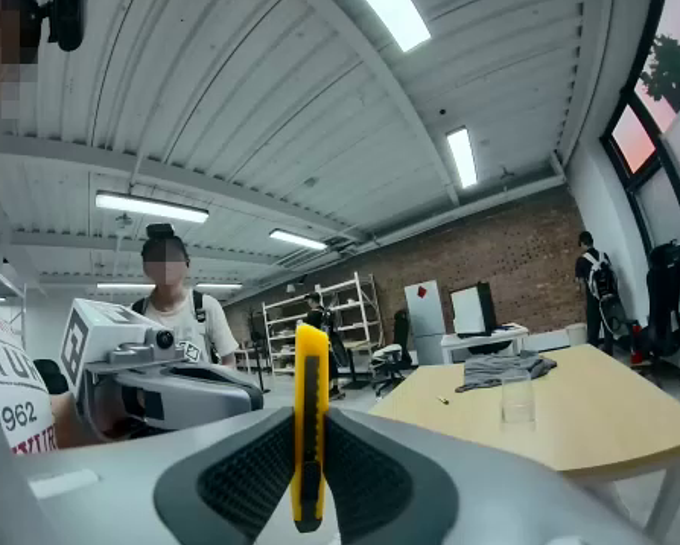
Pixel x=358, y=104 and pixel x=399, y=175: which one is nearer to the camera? pixel x=358, y=104
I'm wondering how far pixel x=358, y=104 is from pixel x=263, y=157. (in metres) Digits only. 1.10
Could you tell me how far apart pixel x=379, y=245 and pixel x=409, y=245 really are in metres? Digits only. 0.63
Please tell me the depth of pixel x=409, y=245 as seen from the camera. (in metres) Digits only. 4.63
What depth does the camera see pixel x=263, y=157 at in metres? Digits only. 2.29
